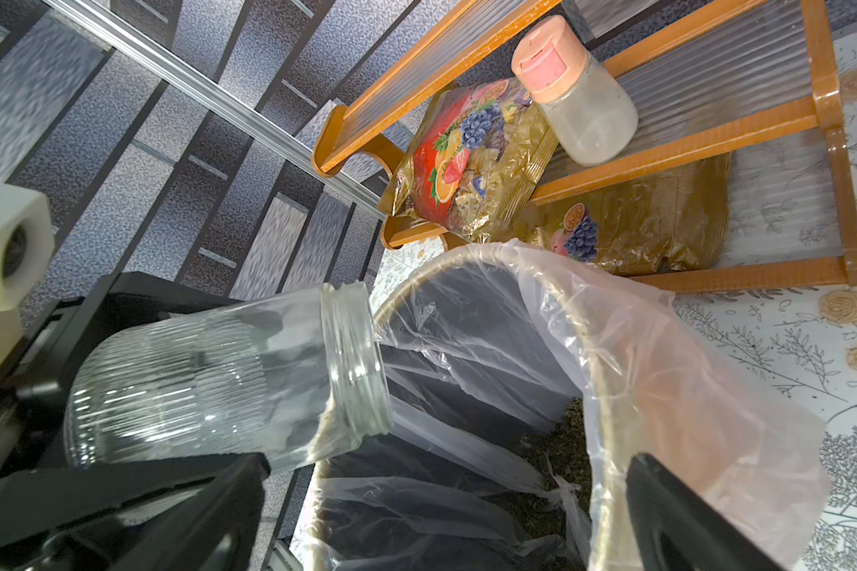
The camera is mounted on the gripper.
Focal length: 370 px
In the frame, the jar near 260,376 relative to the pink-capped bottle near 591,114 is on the left.
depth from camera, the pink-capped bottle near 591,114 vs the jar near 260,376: farther
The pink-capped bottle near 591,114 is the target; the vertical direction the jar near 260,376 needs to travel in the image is up.
